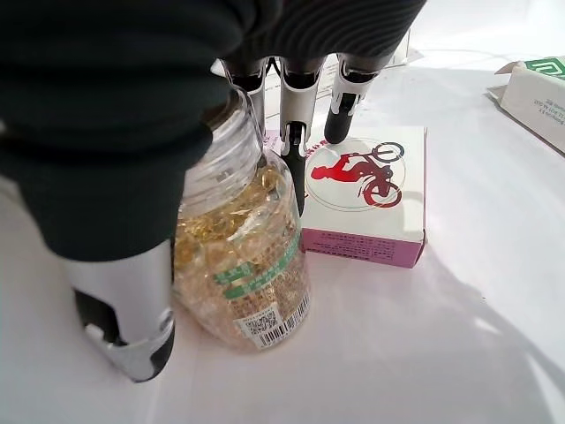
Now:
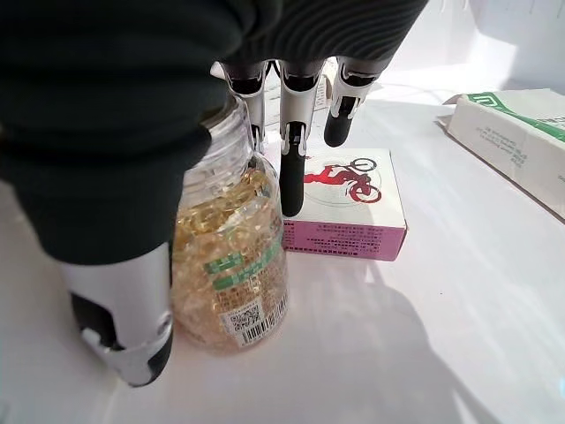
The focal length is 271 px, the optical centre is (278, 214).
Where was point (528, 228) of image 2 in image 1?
out of view
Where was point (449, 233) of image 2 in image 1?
[489, 229]
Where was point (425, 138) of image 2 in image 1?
[472, 114]
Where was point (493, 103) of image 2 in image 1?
[557, 71]
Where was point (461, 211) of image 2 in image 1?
[506, 203]
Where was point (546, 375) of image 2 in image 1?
out of view
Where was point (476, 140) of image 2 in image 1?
[534, 116]
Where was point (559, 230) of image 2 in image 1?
out of view
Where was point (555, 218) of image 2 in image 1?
out of view
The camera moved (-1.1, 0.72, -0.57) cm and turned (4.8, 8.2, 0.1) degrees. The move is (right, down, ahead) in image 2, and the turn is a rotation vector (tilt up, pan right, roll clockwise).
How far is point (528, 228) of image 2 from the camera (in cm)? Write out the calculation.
In image 1: out of view, so can't triangulate
Depth by eye: about 13.2 cm
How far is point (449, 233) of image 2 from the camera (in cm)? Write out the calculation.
In image 1: (489, 229)
Lens distortion: small
Without the rotation = (489, 229) rotated by (-4.8, -8.2, -0.1) degrees = (434, 249)
Parallax in y = 249 - 233 = 16 px
Pixels from centre = 249 - 214 = 35 px
Depth = (focal length * move down - pixels from centre * move ahead) / parallax = (271 * 0.72 - 35 * (-0.57)) / 16 = (195.12 - (-19.95)) / 16 = 215.07 / 16 = 13.4 cm
